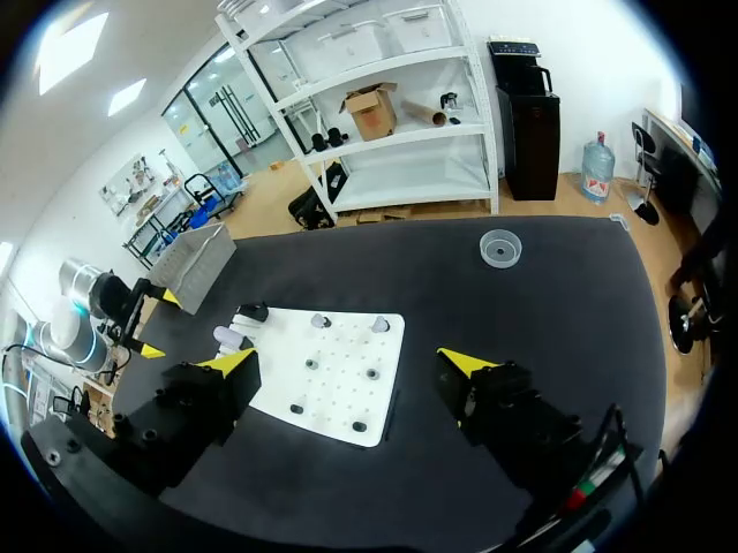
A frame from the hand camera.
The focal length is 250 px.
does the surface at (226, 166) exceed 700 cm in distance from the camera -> Nope
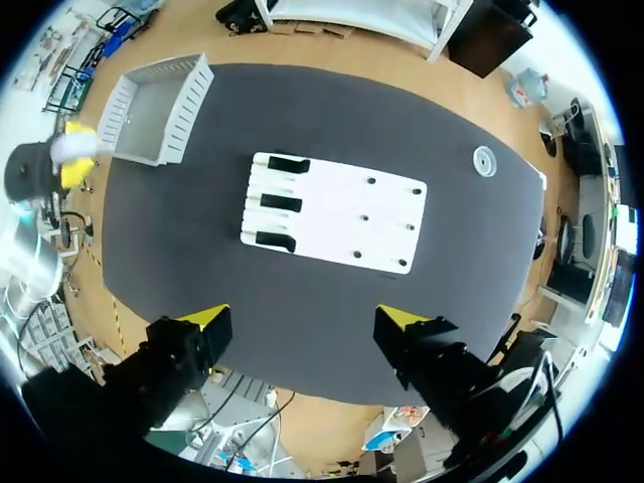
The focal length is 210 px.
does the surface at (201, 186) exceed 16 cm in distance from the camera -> Yep
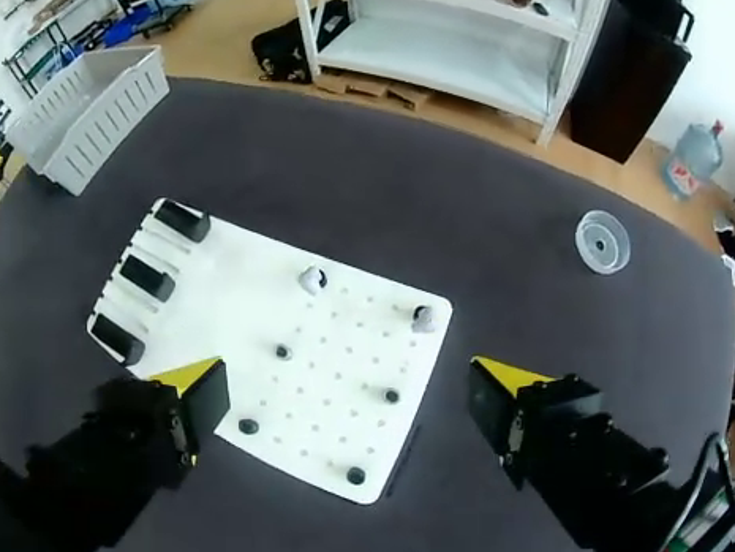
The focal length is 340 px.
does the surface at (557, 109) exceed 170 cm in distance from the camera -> Nope
